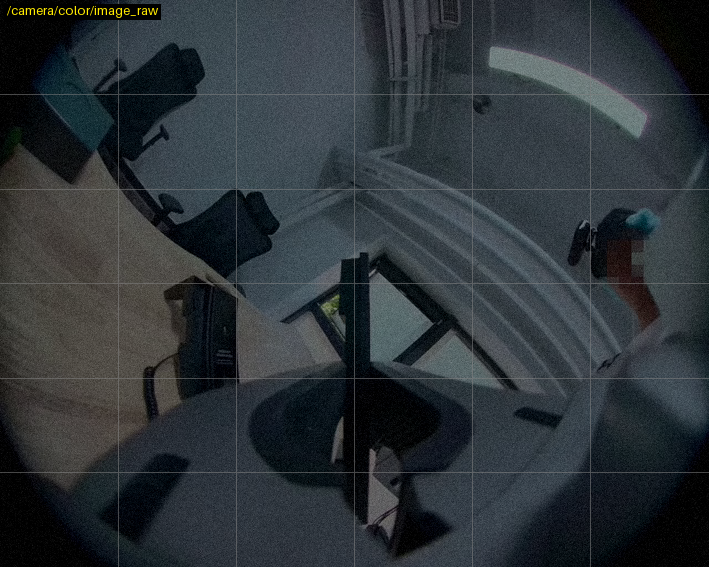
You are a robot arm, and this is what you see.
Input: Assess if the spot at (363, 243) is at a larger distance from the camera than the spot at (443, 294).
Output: Yes
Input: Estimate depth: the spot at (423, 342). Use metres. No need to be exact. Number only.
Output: 1.2
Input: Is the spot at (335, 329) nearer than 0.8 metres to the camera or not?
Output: No
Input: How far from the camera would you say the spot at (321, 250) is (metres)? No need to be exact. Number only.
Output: 1.5
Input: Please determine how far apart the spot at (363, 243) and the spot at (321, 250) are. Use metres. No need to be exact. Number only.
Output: 0.4
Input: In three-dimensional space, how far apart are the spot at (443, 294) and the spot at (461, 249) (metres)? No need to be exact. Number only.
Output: 0.4
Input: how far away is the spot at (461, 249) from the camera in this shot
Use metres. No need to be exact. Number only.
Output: 1.1
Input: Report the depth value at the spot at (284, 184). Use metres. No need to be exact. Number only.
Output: 1.6
